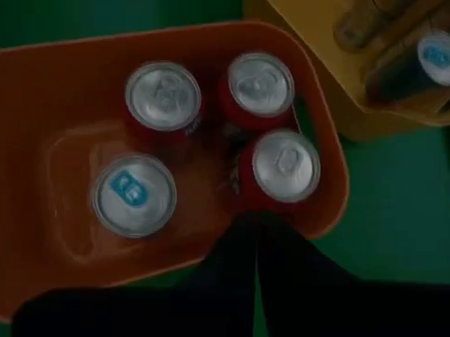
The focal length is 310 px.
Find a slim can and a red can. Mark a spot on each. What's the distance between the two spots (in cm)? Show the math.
Slim can: at (431, 64), depth ≈ 26.4 cm
Red can: at (256, 88), depth ≈ 24.1 cm
Difference in the image plane ≈ 15.9 cm
Depth difference = 26.4 − 24.1 = 2.3 cm
Distance = √(difference in the image plane² + depth difference²) = √(15.9² + 2.3²) = 16.1 cm
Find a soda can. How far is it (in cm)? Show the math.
Pixel: (133, 192)
Edges: (105, 226), (164, 167)
Apparent span = √((164 − 105)² + (226 − 167)²) = 83 px
Actual span ≈ 5.3 cm
Depth = focal length × actual span ÷ apparent span = 310 × 5.3 ÷ 83 = 19.8 cm
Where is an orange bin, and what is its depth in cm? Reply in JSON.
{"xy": [31, 110], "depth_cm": 27.7}
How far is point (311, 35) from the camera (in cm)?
40.9
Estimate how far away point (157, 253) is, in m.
0.310
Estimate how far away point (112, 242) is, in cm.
31.2
